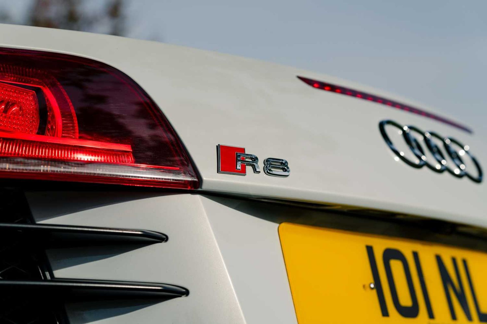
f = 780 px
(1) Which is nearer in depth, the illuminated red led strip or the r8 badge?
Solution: the r8 badge
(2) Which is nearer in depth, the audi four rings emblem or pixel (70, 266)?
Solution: pixel (70, 266)
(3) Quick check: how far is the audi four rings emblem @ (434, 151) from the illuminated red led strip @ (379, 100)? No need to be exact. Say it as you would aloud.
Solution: ten centimetres
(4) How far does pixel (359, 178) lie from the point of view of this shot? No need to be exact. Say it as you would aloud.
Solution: ninety-five centimetres
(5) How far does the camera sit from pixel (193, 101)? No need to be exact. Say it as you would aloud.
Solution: ninety centimetres
